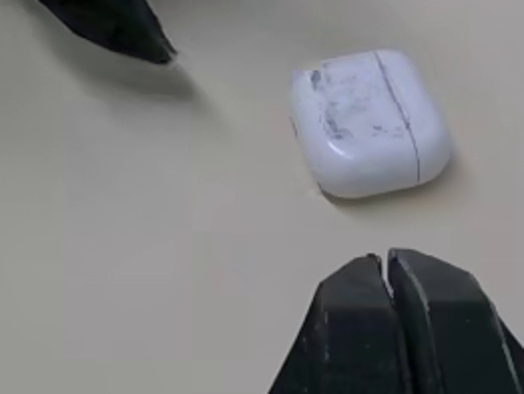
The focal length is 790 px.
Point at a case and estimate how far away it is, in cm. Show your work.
Position in the image: (368, 123)
Edges: (303, 149), (433, 100)
Apparent span = √((433 - 303)² + (149 - 100)²) = 139 px
Real span ≈ 4.4 cm
Distance = focal length × real span / apparent span = 790 × 4.4 / 139 = 25.0 cm
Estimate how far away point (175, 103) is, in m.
0.262
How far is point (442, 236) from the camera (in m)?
0.229
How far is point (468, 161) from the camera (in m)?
0.246
